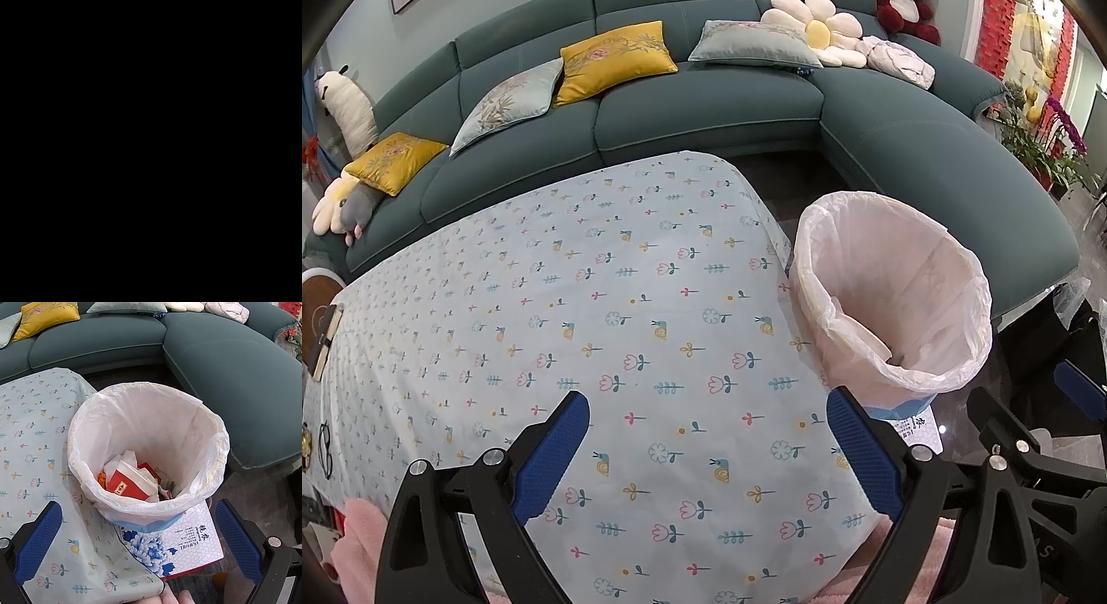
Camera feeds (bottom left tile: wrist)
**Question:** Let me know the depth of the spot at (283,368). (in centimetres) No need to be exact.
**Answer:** 59 cm, roughly.

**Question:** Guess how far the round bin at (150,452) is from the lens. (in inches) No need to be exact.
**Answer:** That's 19 in.

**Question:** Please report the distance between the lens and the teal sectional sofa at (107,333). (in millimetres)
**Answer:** About 758 mm from the camera.

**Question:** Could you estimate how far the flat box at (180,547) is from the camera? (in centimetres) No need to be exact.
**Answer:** It's about 43 cm away.

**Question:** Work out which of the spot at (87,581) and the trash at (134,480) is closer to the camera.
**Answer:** The spot at (87,581) is closest.

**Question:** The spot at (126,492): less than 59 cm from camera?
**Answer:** yes

